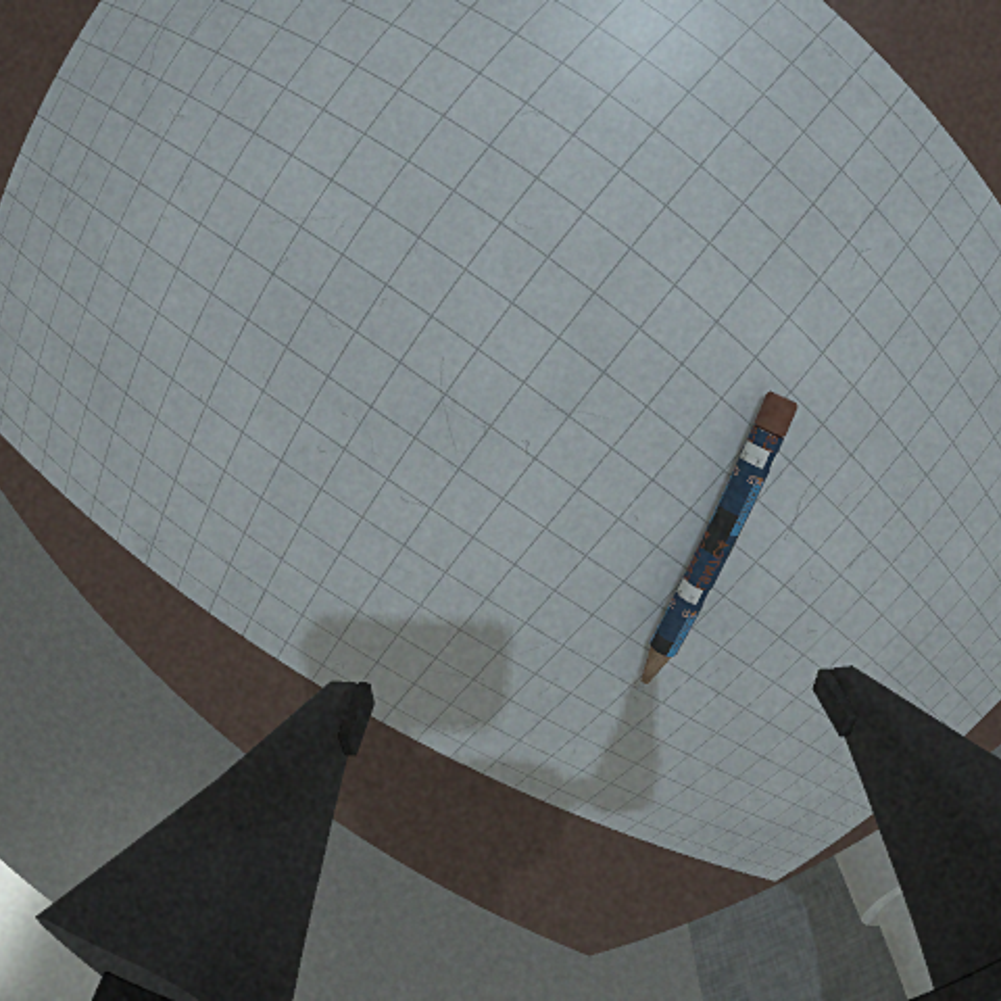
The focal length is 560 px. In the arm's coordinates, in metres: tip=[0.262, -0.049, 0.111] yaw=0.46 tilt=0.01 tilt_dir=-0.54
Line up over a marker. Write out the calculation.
Marker: at (720, 530)
Going straight down, the gripper lands at: (574, 503)
Offset right in the image: about 0.049 m
Offset up in the image: about -0.007 m
Image right, in the arm's axes = (cos(yaw), sin(yaw)) = (cos(0.46), sin(0.46)) = (0.896, 0.444)
Image up, in the arm's axes = (-sin(yaw), cos(yaw)) = (-0.444, 0.896)
Move = offset right * image right + offset up * image up = 0.049 * (0.896, 0.444) + (-0.007) * (-0.444, 0.896) = (0.047, 0.015) m
Goal = tip + move = (0.262, -0.049) + (0.047, 0.015) = (0.309, -0.034) m
Distance to move = sqrt(0.047^2 + 0.015^2) = 0.049 m
Lined up before moving (within 0.02 m)? 0.049 >= 0.02, so no
